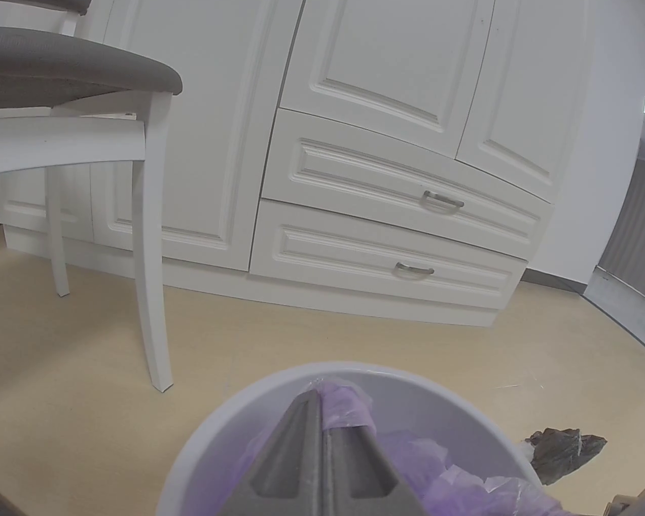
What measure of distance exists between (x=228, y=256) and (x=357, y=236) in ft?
0.978

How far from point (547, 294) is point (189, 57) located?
203.0cm

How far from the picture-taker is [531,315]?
990 mm

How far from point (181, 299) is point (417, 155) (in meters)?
0.627

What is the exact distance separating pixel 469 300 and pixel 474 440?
0.643 metres

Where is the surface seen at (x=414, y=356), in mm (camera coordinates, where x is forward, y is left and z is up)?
(592, -221, -236)

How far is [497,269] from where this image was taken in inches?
26.78

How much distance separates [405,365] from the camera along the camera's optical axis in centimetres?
55.5

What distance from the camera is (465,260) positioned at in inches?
25.72

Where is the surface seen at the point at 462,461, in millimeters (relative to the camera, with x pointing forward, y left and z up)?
(162, -113, -164)

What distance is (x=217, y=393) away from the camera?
0.382 metres

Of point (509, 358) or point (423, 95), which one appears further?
point (509, 358)

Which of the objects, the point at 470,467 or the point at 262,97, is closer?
the point at 470,467

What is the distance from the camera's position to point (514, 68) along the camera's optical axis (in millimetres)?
453

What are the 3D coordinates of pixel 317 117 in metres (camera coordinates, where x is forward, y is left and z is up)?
(0.473, 0.009, 0.272)

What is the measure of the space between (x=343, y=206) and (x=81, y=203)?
619 millimetres

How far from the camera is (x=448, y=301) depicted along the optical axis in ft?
2.333

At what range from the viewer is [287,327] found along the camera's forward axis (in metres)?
0.590

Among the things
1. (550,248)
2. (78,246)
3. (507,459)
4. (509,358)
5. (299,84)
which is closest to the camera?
(507,459)

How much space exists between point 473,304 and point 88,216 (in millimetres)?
1073

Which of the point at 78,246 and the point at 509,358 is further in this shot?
the point at 509,358

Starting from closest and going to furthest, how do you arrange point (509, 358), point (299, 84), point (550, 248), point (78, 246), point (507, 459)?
1. point (507, 459)
2. point (299, 84)
3. point (78, 246)
4. point (509, 358)
5. point (550, 248)

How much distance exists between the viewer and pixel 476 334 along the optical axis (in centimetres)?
74.4
